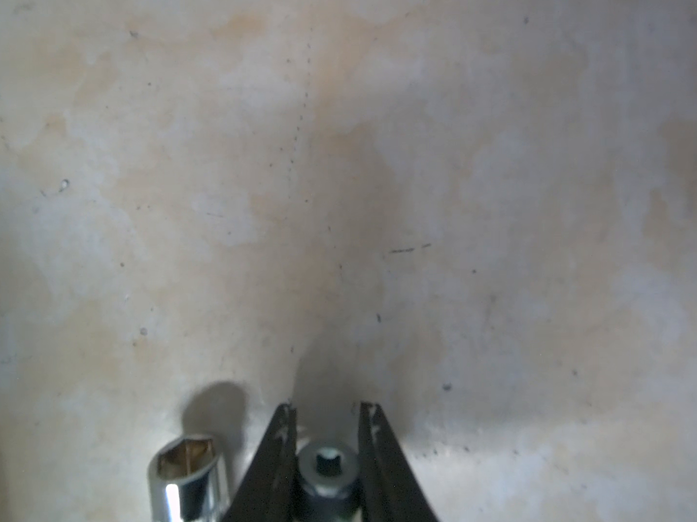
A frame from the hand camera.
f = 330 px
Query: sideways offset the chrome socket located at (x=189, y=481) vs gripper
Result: left 1.3 inches
